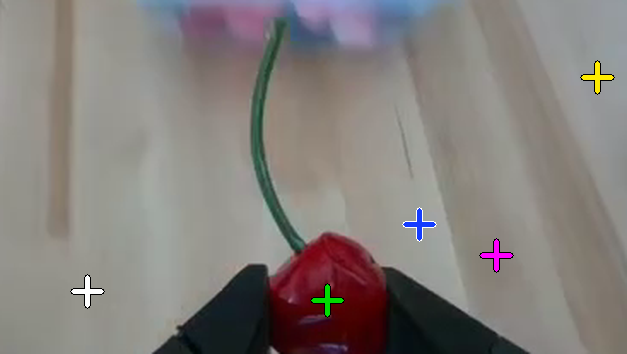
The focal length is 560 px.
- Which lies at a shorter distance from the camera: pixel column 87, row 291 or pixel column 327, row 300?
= pixel column 327, row 300
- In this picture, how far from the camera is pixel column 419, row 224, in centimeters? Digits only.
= 30.1
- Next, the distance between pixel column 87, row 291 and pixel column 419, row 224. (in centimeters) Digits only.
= 17.5
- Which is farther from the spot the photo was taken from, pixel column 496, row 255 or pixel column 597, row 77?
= pixel column 597, row 77
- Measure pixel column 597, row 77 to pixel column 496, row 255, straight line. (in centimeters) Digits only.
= 14.3
